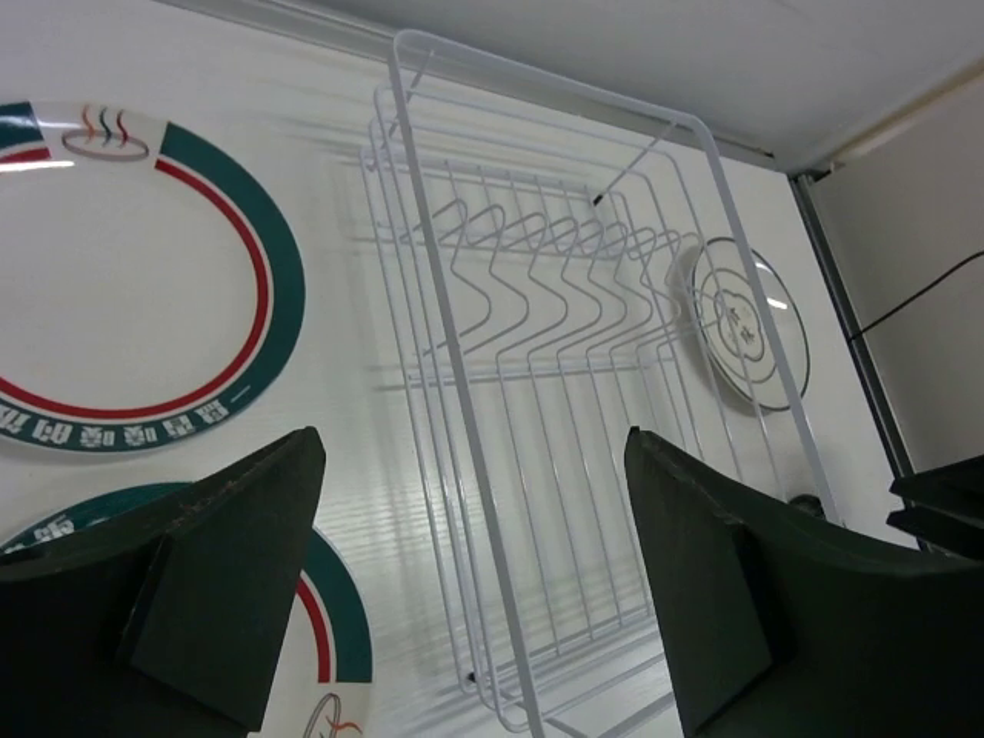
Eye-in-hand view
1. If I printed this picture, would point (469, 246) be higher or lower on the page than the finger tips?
Point (469, 246) is higher in the picture.
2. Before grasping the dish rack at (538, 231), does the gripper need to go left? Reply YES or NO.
NO
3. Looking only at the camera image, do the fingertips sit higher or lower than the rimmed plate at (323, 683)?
The fingertips are higher in the camera image.
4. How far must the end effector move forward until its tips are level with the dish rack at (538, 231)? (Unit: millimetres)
Something like 340 mm.
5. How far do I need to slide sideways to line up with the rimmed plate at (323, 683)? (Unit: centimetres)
8.6 cm left or so.
